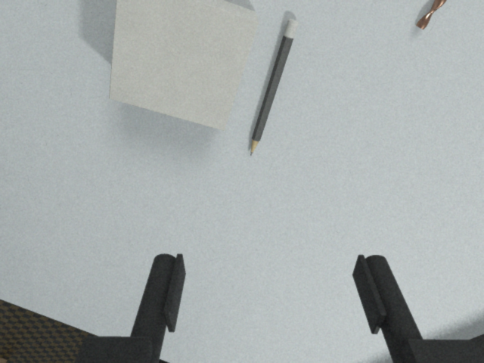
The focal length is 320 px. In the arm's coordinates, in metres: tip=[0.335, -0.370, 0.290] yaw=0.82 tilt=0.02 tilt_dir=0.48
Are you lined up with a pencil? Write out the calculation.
Pencil: at (274, 81)
Where the gripper would land: (251, 84)
Gap right in the picture ~ 0.023 m
Gap up in the picture ~ 0.006 m
Picture right, in the arm's axes = (cos(yaw), sin(yaw)) = (cos(0.82), sin(0.82)) = (0.682, 0.731)
Picture up, in the arm's axes = (-sin(yaw), cos(yaw)) = (-0.731, 0.682)
Move = gap right * picture right + gap up * picture up = 0.023 * (0.682, 0.731) + 0.006 * (-0.731, 0.682) = (0.011, 0.021) m
Target = tip + move = (0.335, -0.370) + (0.011, 0.021) = (0.346, -0.349) m
Length of the move = sqrt(0.011**2 + 0.021**2) = 0.024 m
Lined up (within 0.02 m)? 0.024 >= 0.02, so no
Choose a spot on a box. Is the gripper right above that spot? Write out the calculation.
Box: at (181, 57)
Where the gripper would land: (251, 84)
Gap right in the picture ~ -0.060 m
Gap up in the picture ~ 0.042 m
Picture right, in the arm's axes = (cos(yaw), sin(yaw)) = (cos(0.82), sin(0.82)) = (0.682, 0.731)
Picture up, in the arm's axes = (-sin(yaw), cos(yaw)) = (-0.731, 0.682)
Move = gap right * picture right + gap up * picture up = -0.060 * (0.682, 0.731) + 0.042 * (-0.731, 0.682) = (-0.072, -0.015) m
Target = tip + move = (0.335, -0.370) + (-0.072, -0.015) = (0.263, -0.385) m
Length of the move = sqrt((-0.072)**2 + (-0.015)**2) = 0.074 m
Lined up (within 0.02 m)? 0.074 >= 0.02, so no
